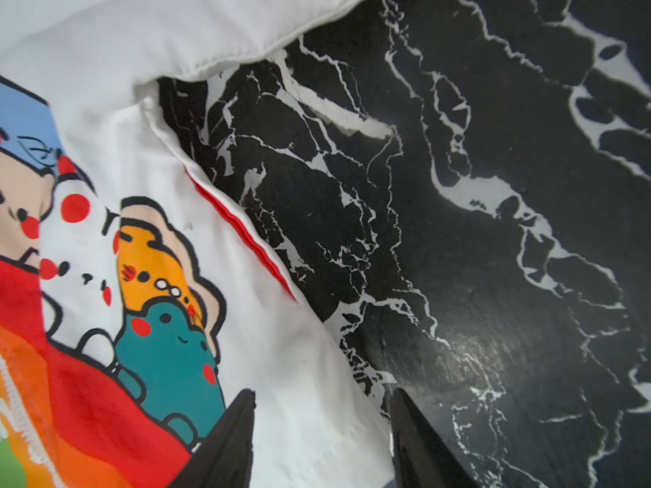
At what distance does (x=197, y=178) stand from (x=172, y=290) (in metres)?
0.051

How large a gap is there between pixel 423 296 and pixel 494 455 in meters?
0.072

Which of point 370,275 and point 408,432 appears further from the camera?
point 370,275

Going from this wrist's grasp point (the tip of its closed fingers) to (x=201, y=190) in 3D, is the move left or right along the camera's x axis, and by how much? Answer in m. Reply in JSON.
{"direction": "left", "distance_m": 0.053}

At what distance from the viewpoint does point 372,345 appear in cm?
12.8

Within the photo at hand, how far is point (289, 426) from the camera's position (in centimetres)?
11.8

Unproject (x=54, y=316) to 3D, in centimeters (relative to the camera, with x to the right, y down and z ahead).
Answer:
(-14.7, 3.7, 14.6)

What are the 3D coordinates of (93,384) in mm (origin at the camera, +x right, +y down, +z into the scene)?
(-129, 73, 149)

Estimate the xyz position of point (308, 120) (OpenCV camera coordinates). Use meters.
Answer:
(-0.008, -0.054, 0.128)

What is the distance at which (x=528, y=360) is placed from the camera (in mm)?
115

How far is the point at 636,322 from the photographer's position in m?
0.106

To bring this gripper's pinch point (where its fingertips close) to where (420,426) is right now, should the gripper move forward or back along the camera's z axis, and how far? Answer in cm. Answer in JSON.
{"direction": "back", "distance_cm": 2.2}

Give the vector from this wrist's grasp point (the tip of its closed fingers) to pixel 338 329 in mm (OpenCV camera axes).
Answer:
(6, -14, 36)

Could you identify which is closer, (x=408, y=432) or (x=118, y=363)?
(x=408, y=432)

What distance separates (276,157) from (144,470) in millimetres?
174

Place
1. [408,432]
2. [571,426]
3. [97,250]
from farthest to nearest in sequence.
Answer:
1. [97,250]
2. [571,426]
3. [408,432]

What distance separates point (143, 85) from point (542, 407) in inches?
8.15

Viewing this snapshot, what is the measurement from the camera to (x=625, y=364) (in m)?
0.108

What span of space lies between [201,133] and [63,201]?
0.246 ft

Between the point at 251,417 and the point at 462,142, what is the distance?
4.98 inches

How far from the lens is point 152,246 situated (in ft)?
0.405

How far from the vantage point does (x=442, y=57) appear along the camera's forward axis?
0.376ft

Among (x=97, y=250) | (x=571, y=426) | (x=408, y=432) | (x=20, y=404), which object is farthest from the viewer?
(x=20, y=404)

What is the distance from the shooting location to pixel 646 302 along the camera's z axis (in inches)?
4.14

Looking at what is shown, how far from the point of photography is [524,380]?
4.54 inches

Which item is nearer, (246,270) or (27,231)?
(246,270)

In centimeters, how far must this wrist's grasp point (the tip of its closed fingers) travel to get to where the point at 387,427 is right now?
4.0
